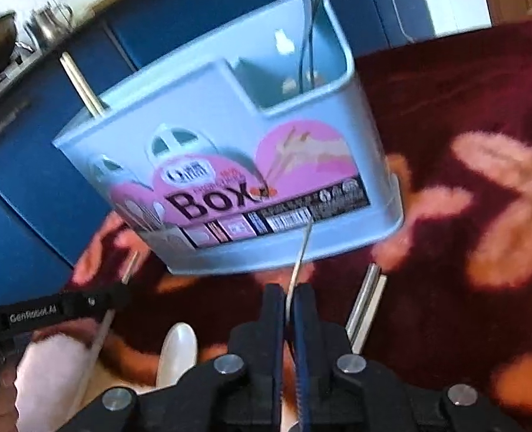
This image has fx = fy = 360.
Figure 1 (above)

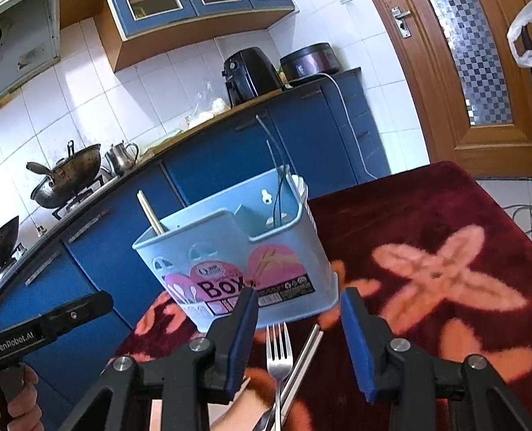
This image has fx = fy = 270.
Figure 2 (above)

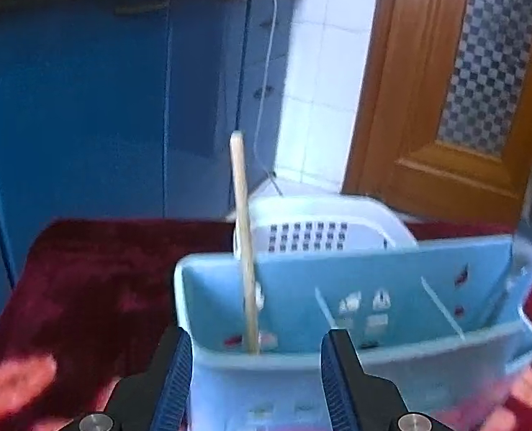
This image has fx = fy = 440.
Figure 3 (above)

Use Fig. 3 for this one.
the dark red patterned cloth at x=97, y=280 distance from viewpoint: 37.1 centimetres
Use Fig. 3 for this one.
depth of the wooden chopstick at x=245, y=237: 18.7 centimetres
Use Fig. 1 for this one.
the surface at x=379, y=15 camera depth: 109.9 centimetres
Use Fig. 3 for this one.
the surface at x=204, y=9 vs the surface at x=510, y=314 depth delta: 71.5 centimetres
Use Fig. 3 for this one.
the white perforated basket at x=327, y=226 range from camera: 36.0 centimetres
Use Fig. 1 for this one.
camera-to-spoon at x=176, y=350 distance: 20.4 centimetres
